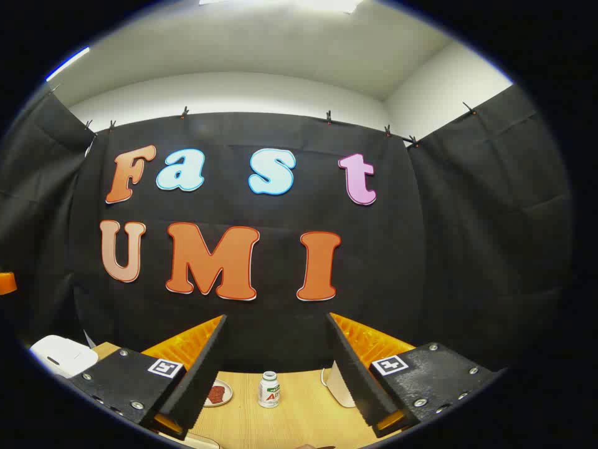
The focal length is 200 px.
Question: Estimate the distance from the camera to the spot at (282, 125). [inches] No need to be exact.
Answer: approx. 36 inches

Question: What is the depth separation between the spot at (245, 206) and the spot at (291, 84), the farther of the two (inches)? No need to be exact.
Answer: approx. 19 inches

Question: Give me the depth of the spot at (108, 211). [inches] No need to be exact.
Answer: approx. 25 inches

